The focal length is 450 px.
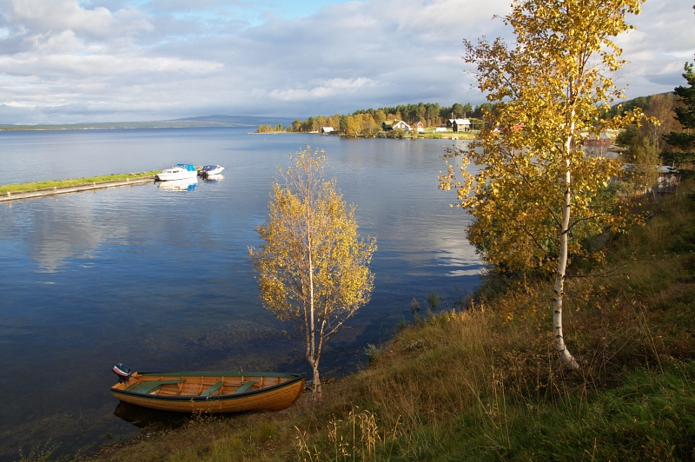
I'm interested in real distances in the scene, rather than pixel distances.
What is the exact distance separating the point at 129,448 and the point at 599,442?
13.3 m

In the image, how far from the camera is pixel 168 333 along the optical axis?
71.5ft

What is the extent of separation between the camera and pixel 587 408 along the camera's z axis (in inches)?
229

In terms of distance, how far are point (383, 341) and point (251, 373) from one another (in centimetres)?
672

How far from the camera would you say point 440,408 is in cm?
874

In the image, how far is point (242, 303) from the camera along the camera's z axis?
82.5 ft

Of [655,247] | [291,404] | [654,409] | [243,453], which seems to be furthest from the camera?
[655,247]

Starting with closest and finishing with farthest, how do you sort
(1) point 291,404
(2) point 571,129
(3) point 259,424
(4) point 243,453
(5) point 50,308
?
(2) point 571,129 → (4) point 243,453 → (3) point 259,424 → (1) point 291,404 → (5) point 50,308

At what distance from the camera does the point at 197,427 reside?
47.8 feet

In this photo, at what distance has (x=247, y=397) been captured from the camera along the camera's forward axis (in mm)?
14773

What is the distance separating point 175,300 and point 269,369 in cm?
992

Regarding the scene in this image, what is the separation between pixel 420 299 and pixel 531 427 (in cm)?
1951

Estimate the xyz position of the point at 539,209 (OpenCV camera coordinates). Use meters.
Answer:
(3.09, -0.34, 7.22)

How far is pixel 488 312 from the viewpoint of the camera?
17.5 metres

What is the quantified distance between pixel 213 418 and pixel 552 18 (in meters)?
14.5

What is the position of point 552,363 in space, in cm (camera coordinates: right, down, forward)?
(379, 246, 829)

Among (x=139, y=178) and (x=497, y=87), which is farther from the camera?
(x=139, y=178)

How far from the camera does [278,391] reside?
14859 millimetres

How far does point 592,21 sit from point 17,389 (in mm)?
21673

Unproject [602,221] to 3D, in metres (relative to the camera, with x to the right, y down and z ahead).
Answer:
(4.25, -0.15, 7.45)

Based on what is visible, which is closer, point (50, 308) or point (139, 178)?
point (50, 308)

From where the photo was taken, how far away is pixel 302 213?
1494cm

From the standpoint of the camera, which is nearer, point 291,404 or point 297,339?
point 291,404
